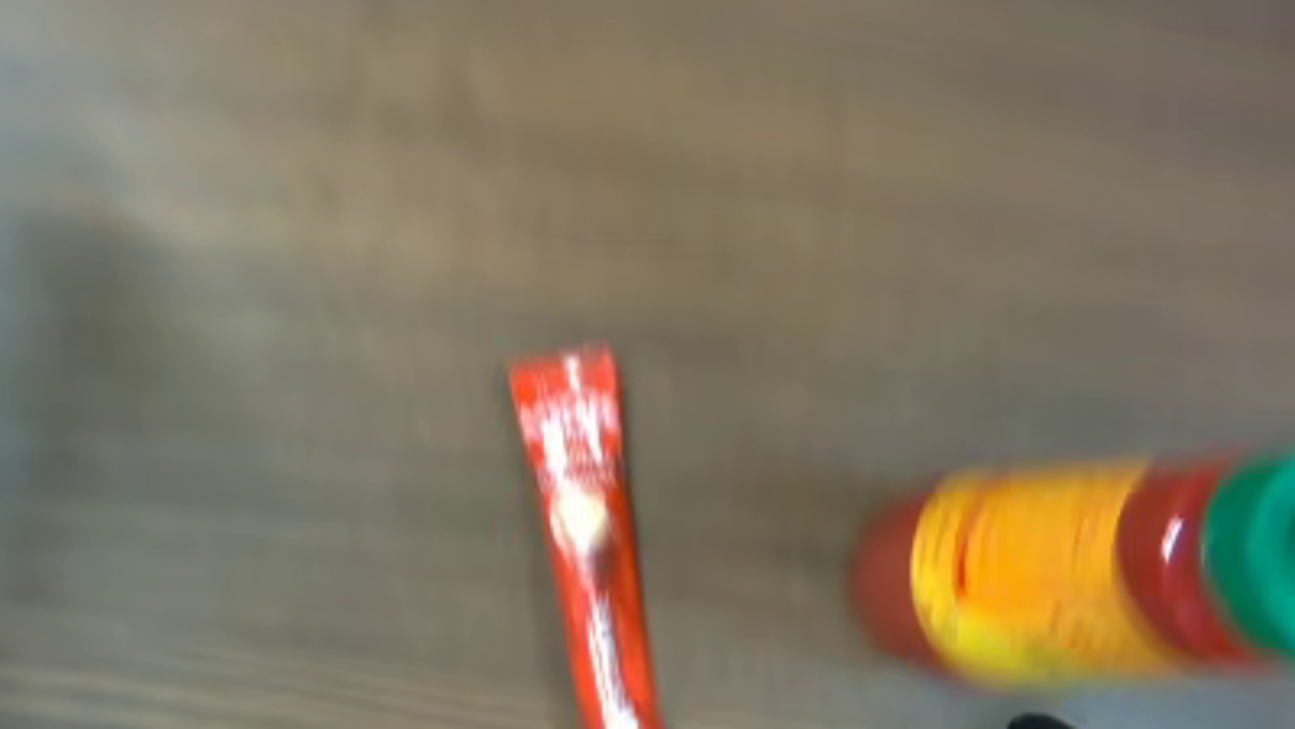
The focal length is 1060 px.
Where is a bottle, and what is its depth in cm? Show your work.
Pixel: (1099, 568)
Endpoints: (1185, 460), (1194, 667)
Apparent size = sqrt((1194 - 1185)^2 + (667 - 460)^2) = 207 px
Actual size ≈ 4.3 cm
Distance = focal length * actual size / apparent size = 1060 * 4.3 / 207 = 22.0 cm
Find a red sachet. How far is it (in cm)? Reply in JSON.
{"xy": [568, 390], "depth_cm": 33.1}
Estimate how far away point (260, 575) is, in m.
0.318
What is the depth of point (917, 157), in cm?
37.4
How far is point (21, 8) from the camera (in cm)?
34.9
